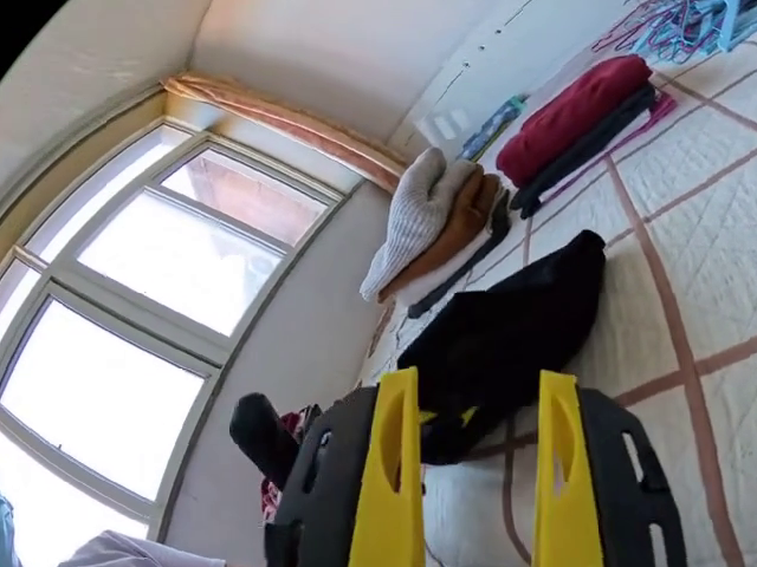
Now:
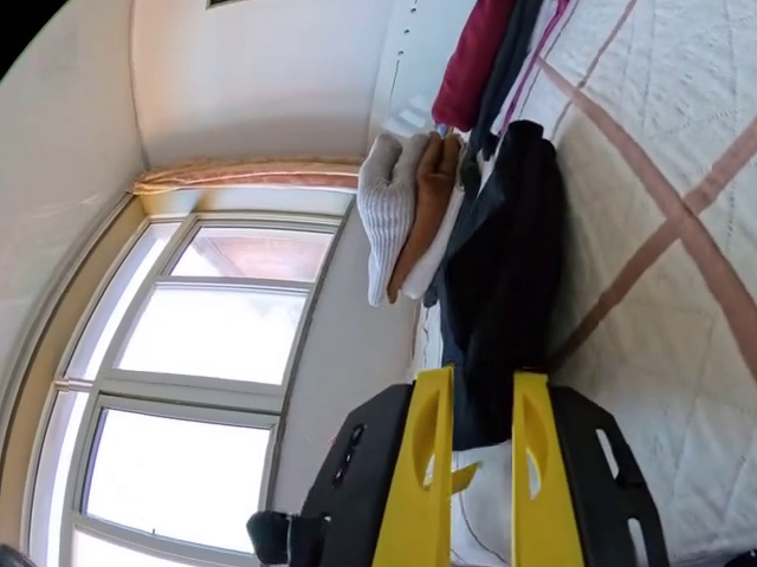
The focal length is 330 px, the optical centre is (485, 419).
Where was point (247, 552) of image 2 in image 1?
[149, 499]
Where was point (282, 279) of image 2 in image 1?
[257, 229]
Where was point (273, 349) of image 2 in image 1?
[227, 296]
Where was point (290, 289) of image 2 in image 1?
[262, 242]
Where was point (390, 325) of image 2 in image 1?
[358, 318]
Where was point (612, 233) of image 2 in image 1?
[636, 355]
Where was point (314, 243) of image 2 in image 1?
[303, 207]
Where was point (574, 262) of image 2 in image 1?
[600, 362]
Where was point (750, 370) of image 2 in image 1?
[701, 473]
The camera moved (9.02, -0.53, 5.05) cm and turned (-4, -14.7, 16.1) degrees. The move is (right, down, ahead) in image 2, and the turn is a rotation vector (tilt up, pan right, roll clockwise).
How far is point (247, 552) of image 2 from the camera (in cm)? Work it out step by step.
Same point in image 1: (149, 499)
Lens distortion: too large to triangulate
Depth by eye ≈ 109.4 cm
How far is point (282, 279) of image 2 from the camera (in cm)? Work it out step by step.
Same point in image 1: (257, 229)
Lens distortion: too large to triangulate
Depth by eye ≈ 158.8 cm
